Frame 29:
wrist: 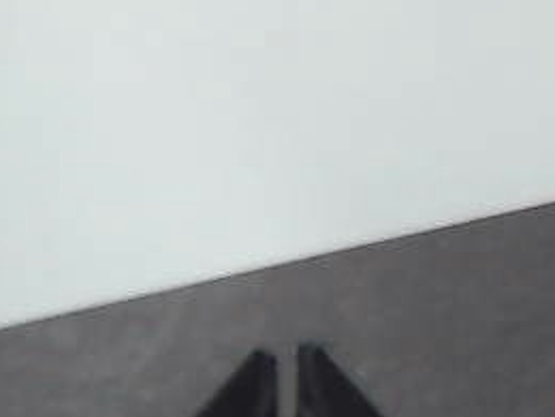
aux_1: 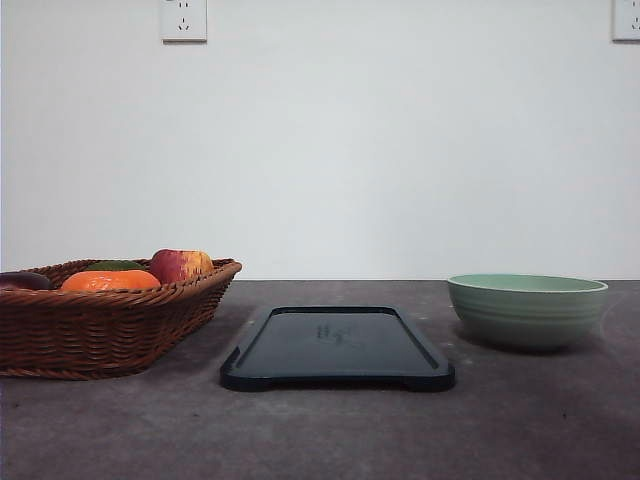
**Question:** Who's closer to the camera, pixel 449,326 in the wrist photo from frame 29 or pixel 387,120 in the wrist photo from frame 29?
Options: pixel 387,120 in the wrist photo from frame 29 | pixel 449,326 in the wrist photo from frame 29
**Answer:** pixel 449,326 in the wrist photo from frame 29

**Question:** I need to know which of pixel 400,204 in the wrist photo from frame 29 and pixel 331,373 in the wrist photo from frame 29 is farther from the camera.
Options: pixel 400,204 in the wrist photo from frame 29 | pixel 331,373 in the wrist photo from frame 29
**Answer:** pixel 400,204 in the wrist photo from frame 29

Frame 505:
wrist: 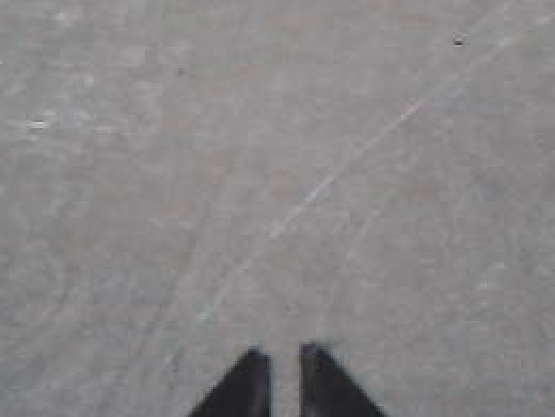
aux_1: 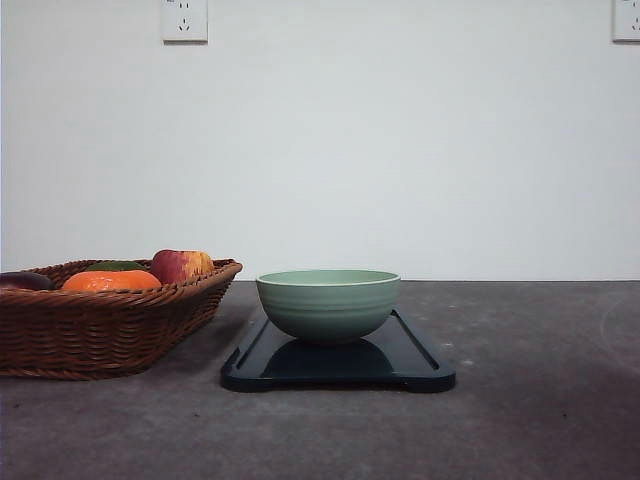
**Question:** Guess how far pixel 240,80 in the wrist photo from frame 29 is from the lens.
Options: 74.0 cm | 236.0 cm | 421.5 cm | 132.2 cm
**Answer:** 74.0 cm

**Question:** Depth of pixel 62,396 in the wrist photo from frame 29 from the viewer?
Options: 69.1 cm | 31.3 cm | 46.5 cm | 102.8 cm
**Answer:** 69.1 cm

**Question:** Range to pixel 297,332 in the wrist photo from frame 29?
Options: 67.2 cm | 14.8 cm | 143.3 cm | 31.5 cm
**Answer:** 67.2 cm

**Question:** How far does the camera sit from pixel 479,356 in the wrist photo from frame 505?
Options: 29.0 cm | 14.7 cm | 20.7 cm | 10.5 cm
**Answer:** 29.0 cm

